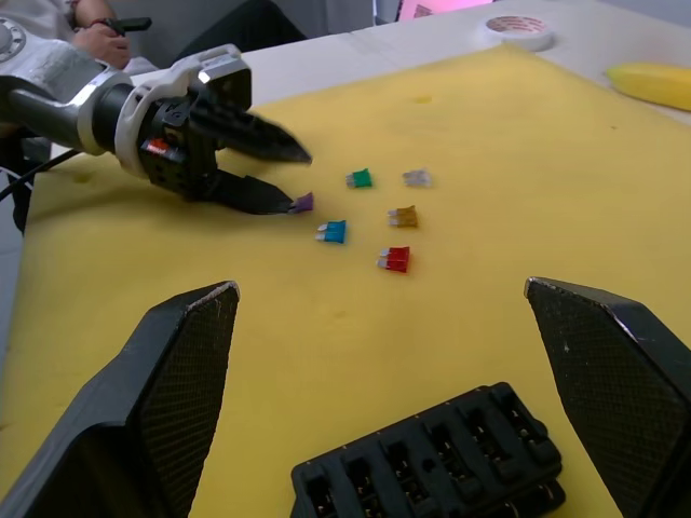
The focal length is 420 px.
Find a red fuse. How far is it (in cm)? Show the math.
Position in the image: (394, 259)
Endpoints: (379, 260), (408, 260)
Apparent span = 408 - 379 = 29 px
Real span ~ 1.7 cm
Depth = focal length * real span / apparent span = 420 * 1.7 / 29 = 24.6 cm
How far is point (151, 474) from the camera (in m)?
0.061
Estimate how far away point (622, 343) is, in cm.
6.9
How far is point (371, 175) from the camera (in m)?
0.316
